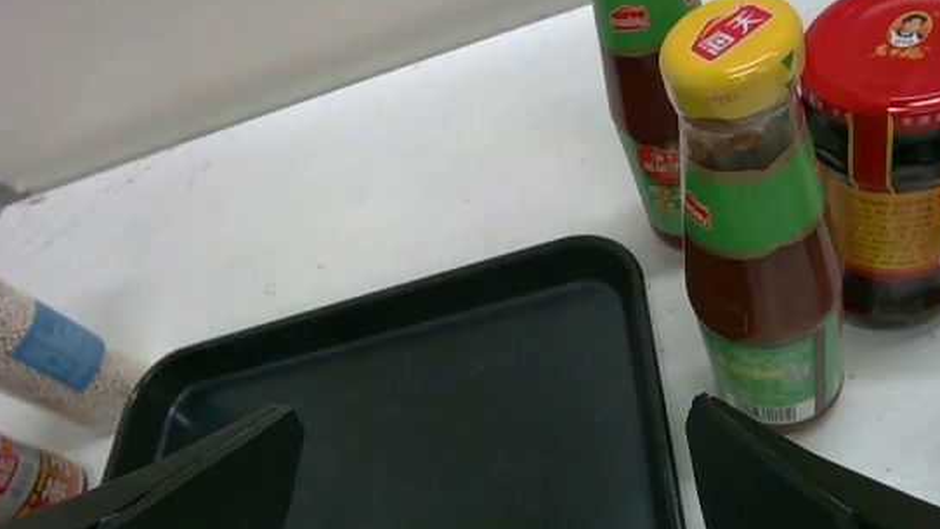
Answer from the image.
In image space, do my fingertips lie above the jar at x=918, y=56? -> No.
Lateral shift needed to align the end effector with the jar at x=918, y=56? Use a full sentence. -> The side offset from the fingertips to the jar at x=918, y=56 works out to 0.129 meters right.
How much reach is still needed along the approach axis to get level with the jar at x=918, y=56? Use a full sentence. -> The approach depth from the fingertips to the jar at x=918, y=56 is about 0.114 meters.
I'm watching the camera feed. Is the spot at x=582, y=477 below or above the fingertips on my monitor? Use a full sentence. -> The spot at x=582, y=477 appears below the fingertips in the photo.
